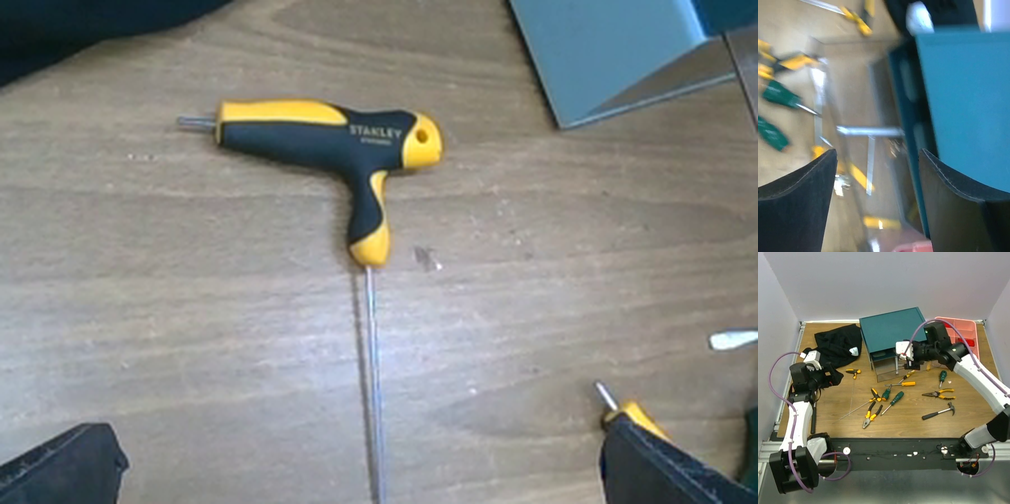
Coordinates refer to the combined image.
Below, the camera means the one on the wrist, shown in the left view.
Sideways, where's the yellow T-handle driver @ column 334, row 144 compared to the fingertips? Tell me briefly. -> For the yellow T-handle driver @ column 334, row 144: 1.2 centimetres left.
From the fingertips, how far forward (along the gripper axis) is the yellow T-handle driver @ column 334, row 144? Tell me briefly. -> 15.4 centimetres along the approach axis.
